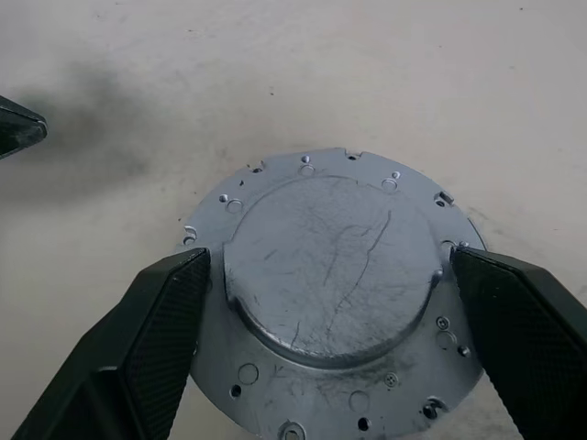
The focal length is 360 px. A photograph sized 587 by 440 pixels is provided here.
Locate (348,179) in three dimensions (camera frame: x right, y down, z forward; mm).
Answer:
(18, -13, 110)

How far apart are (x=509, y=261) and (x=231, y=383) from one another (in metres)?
0.068

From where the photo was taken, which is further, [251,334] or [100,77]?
[100,77]

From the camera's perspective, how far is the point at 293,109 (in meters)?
0.189

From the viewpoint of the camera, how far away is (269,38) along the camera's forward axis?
225mm

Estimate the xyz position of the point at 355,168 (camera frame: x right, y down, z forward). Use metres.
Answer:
(0.021, -0.018, 0.117)

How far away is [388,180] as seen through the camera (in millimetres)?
114

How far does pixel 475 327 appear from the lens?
0.086m

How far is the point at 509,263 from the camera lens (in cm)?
7.6

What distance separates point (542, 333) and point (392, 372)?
0.106ft

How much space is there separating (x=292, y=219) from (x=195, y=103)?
12.6cm

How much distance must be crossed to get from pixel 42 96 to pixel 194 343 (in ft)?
0.659

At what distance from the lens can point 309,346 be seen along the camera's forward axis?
8.3 cm

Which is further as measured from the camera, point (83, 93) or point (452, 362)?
point (83, 93)

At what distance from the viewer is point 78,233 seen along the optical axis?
155 millimetres

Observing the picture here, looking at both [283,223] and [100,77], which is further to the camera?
[100,77]

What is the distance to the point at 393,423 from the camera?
77 mm

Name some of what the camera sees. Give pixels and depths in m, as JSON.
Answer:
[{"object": "lidded motor housing", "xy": [334, 292], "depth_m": 0.090}]
